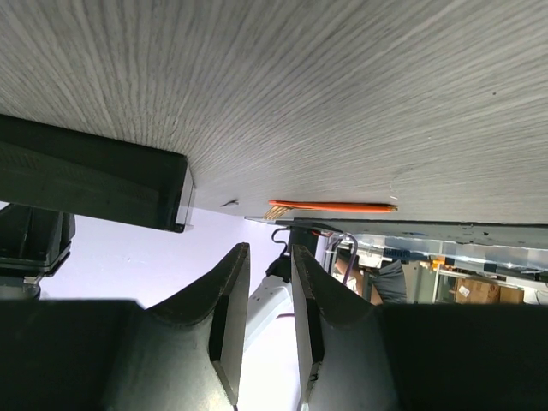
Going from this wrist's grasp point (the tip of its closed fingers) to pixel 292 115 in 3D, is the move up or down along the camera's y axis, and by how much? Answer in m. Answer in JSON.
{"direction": "up", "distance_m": 0.051}

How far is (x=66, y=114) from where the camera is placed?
17.6cm

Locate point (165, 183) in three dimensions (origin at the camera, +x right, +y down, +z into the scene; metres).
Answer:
(-0.073, -0.014, 0.224)

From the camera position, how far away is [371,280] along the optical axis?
68.34 inches

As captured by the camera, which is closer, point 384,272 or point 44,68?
point 44,68

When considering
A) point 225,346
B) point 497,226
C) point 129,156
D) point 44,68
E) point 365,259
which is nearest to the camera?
point 225,346

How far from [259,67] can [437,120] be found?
0.057 metres

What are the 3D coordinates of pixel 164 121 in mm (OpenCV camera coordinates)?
(-52, -40, 157)

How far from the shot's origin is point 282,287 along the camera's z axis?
0.638 meters

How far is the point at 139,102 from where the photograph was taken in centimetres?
13.7

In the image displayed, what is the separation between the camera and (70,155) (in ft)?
0.692

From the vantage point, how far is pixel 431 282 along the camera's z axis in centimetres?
444.2

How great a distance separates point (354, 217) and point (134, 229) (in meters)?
0.648

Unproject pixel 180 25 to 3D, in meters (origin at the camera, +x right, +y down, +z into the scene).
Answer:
(-0.022, -0.042, 0.078)

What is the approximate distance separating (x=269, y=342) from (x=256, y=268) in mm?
240

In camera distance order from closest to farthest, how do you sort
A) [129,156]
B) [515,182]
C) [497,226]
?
[515,182]
[129,156]
[497,226]

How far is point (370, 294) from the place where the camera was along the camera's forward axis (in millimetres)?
1732

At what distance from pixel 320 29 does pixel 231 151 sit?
0.128 meters

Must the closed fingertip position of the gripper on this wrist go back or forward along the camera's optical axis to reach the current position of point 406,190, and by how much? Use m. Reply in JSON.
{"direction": "forward", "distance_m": 0.064}

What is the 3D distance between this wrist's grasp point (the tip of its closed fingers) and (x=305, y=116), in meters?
0.059

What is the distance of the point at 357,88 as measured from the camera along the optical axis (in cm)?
9.2

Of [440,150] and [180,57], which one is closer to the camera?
[180,57]

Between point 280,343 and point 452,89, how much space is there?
42.15 inches

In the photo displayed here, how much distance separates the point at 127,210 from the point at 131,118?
7.5cm

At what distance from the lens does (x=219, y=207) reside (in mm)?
725

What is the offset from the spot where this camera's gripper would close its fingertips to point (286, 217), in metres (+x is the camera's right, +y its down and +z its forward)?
(0.024, 0.007, 0.508)
